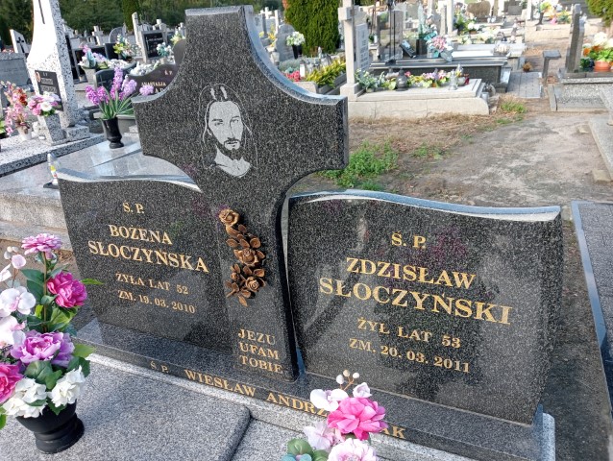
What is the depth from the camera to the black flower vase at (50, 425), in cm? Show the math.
Edge pixels: (19, 422), (76, 403)
Actual span across the line of sight ≈ 18.0 cm
Apparent span = √((76 - 19)² + (422 - 403)²) = 60 px
Focal length ≈ 500 px
Distance from the camera = focal length × actual span / apparent span = 500 × 18.0 / 60 = 150.0 cm
